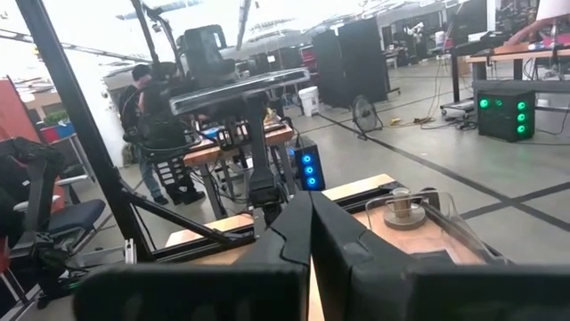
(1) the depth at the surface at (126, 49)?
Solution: about 164 in
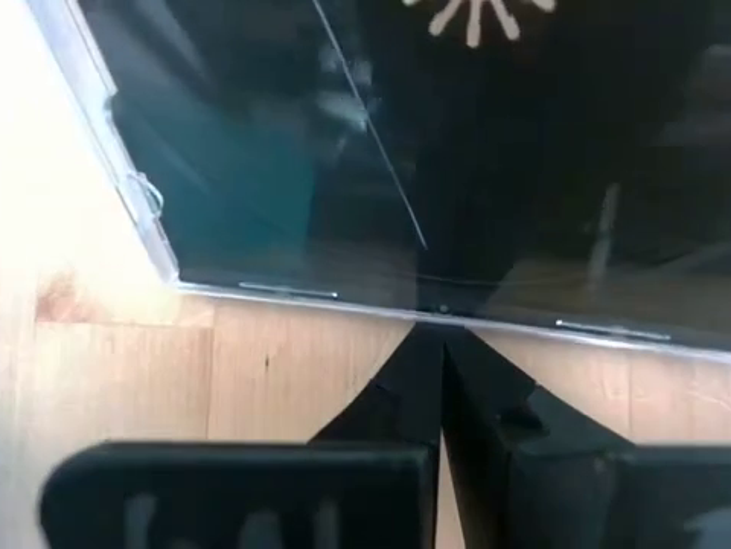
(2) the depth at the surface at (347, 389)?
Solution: about 4 in
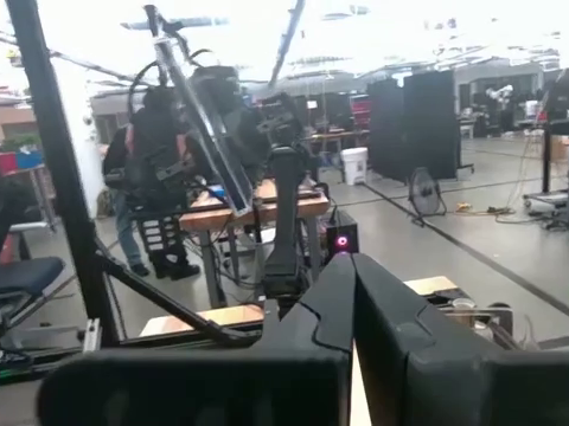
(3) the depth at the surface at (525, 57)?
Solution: about 193 in
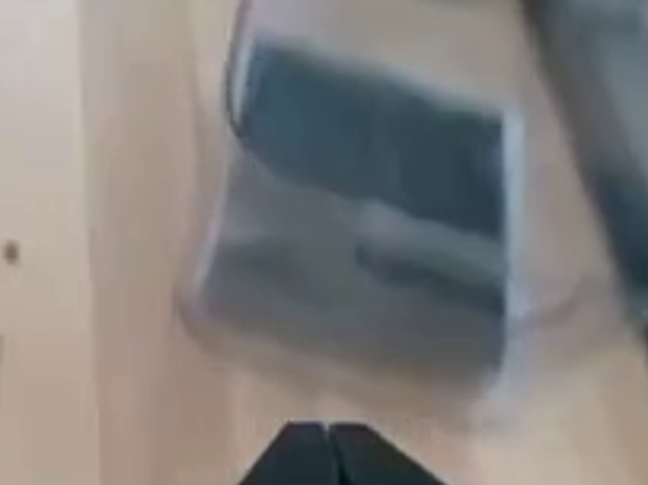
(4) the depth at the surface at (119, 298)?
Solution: about 15 in
